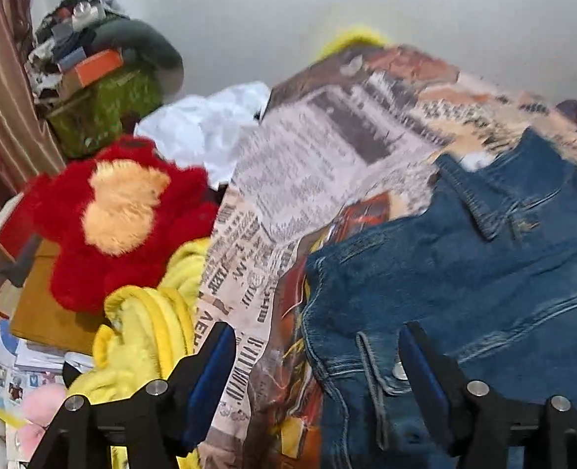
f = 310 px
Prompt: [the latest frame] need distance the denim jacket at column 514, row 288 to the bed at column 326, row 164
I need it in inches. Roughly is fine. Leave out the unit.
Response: 11

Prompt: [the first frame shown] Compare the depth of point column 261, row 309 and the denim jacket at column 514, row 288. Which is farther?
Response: point column 261, row 309

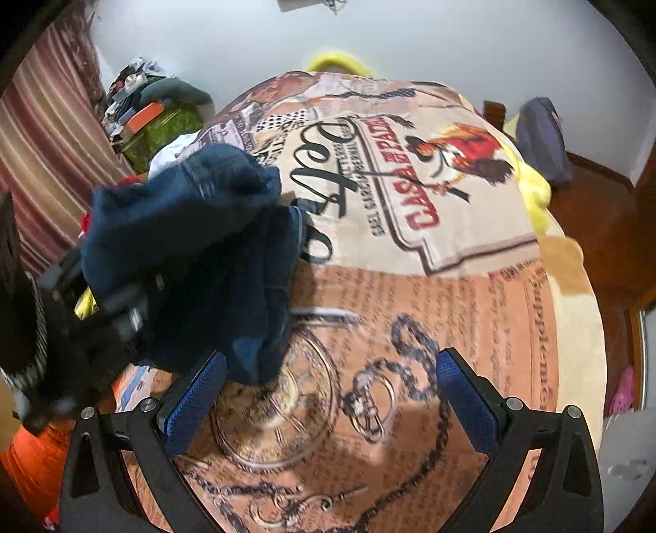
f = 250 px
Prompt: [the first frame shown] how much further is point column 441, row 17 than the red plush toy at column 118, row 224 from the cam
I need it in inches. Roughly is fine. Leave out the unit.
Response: 23

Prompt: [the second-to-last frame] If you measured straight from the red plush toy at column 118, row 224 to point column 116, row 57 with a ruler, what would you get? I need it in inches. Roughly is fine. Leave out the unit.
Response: 45

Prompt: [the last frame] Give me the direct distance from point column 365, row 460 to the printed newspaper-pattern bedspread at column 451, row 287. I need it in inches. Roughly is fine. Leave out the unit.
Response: 7

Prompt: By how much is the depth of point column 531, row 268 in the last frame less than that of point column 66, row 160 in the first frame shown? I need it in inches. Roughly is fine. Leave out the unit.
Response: 40

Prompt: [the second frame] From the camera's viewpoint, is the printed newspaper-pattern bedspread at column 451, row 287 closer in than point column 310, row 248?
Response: yes

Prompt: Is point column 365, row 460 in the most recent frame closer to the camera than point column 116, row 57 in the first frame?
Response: yes

